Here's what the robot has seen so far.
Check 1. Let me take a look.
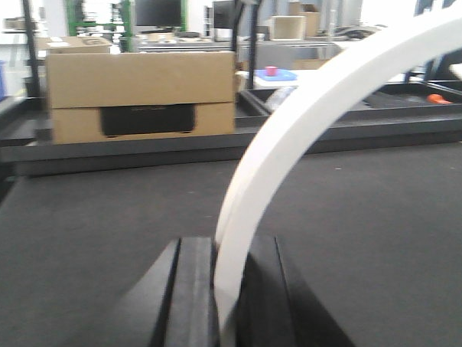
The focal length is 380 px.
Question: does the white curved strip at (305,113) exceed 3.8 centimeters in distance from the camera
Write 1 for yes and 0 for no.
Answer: 1

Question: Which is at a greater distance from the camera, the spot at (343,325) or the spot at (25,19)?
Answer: spot at (25,19)

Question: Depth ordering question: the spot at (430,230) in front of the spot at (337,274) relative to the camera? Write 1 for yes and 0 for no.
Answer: 0

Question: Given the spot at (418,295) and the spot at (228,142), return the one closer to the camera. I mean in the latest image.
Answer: spot at (418,295)

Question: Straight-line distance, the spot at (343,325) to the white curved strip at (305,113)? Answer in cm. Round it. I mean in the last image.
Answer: 51

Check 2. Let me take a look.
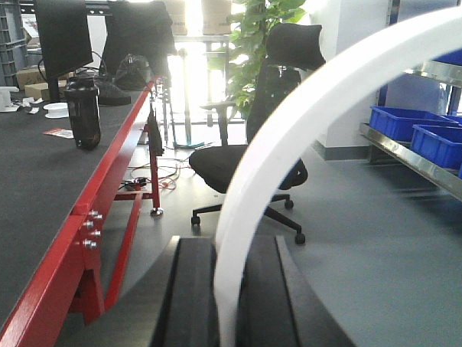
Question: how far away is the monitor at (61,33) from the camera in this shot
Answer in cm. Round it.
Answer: 140

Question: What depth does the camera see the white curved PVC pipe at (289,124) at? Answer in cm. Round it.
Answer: 8

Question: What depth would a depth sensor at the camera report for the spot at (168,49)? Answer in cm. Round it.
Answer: 220

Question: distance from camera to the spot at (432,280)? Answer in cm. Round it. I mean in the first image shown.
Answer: 61

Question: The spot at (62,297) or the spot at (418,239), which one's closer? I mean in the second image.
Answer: spot at (62,297)

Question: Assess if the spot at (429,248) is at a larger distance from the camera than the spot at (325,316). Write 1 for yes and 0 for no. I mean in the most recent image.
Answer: 1

